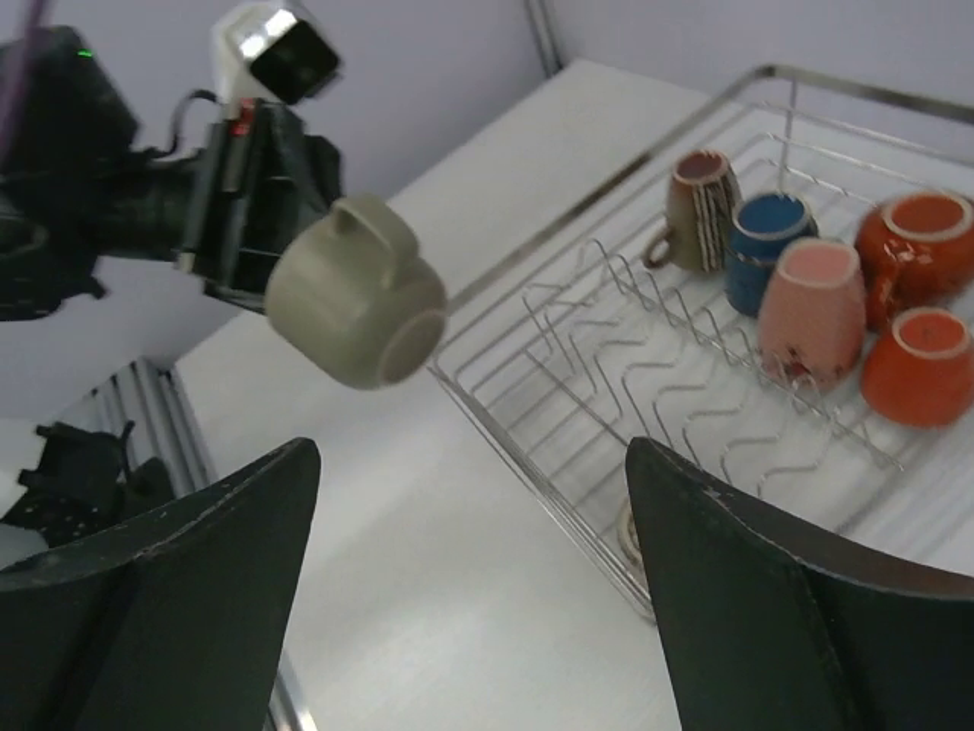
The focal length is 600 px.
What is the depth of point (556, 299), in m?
0.585
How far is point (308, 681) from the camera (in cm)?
44.8
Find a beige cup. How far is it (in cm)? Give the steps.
Pixel: (353, 297)
Edge pixels: (300, 235), (425, 360)
Size in the image = sqrt((425 - 300)^2 + (360 - 235)^2) = 177 px
Real size: about 7.1 cm
Depth = focal length * real size / size in the image = 600 * 7.1 / 177 = 24.1 cm
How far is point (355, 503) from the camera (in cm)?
53.1
